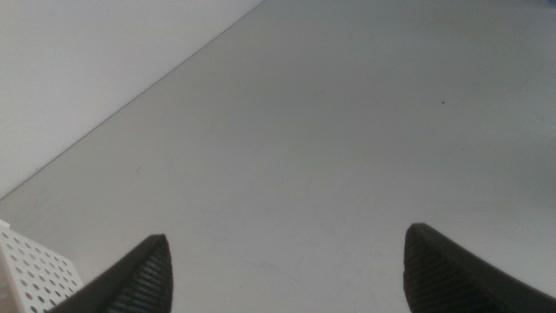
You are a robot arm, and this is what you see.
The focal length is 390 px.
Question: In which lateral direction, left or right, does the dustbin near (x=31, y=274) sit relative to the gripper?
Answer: left

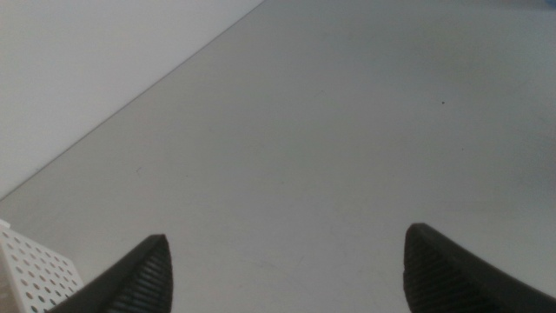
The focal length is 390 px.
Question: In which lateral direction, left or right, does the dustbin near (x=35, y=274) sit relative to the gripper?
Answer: left

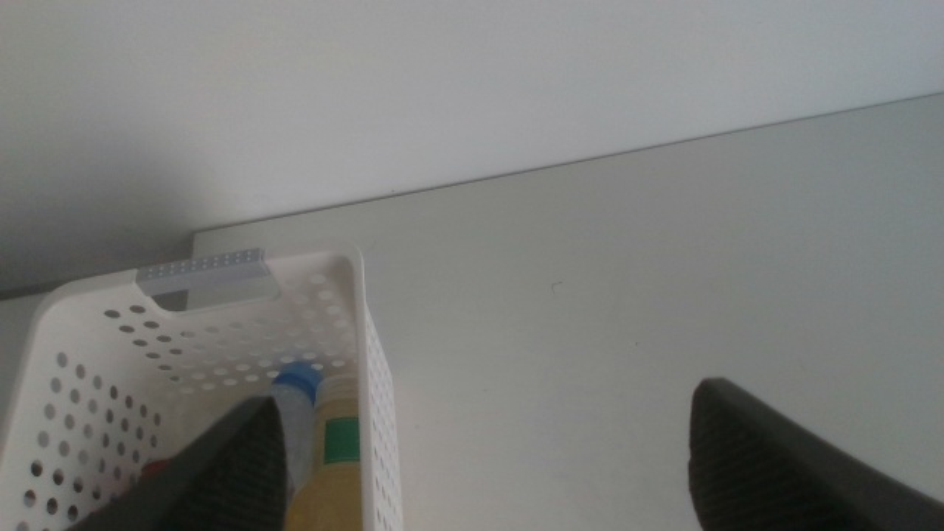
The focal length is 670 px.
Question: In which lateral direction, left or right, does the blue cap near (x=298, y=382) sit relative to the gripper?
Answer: left

